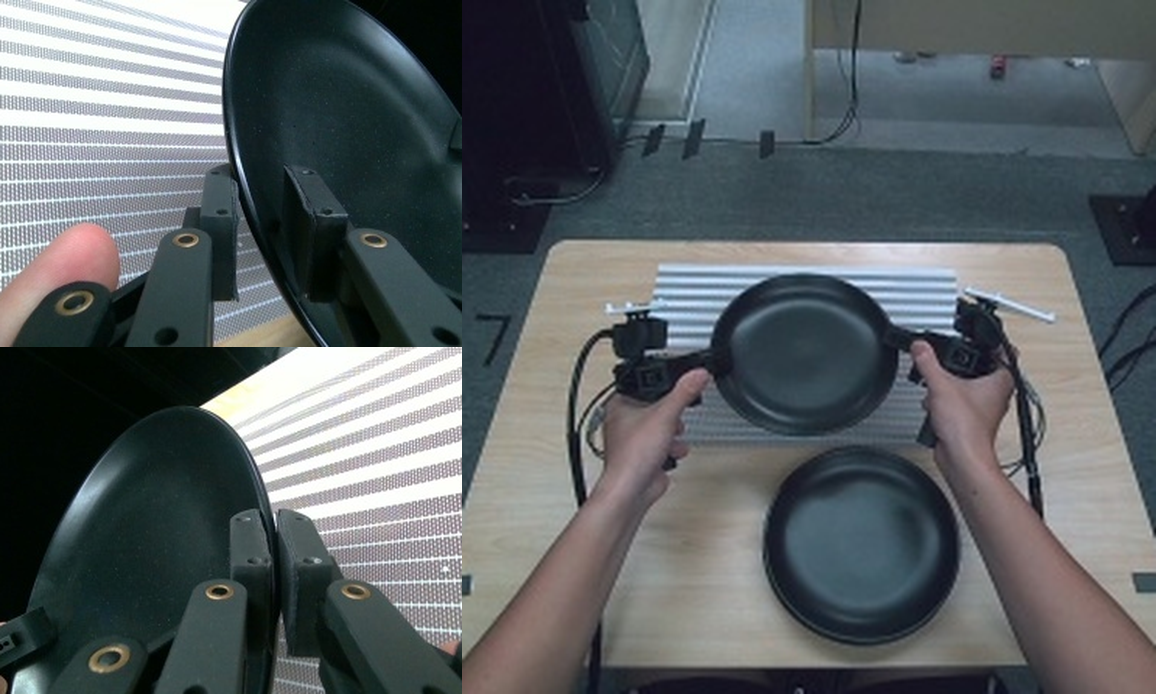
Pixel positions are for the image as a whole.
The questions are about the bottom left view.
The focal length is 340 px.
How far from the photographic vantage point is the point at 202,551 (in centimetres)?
15.9

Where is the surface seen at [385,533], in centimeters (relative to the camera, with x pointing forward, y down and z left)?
(20.9, 0.8, -9.7)

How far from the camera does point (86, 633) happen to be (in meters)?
0.201

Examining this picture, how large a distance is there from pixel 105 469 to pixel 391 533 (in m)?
0.191

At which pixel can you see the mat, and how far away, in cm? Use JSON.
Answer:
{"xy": [440, 487], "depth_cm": 19.5}

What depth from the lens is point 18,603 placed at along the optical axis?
1.171 meters

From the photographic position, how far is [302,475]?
277 mm

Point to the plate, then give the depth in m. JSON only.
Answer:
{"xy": [145, 565], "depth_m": 0.189}

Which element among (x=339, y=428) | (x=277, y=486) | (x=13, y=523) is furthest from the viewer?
(x=13, y=523)

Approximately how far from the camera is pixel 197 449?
171 millimetres

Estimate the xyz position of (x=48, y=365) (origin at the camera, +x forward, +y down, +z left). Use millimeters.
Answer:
(1150, -527, 615)

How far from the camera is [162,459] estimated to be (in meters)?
0.195

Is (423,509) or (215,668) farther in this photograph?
(423,509)

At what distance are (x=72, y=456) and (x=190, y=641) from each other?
1.327 m

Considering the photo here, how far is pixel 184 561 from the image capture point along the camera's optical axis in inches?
6.62

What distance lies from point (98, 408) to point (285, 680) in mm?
1283

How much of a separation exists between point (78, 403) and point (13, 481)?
351 millimetres

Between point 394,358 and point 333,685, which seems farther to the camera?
point 394,358

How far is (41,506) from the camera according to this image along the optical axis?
117.9 cm
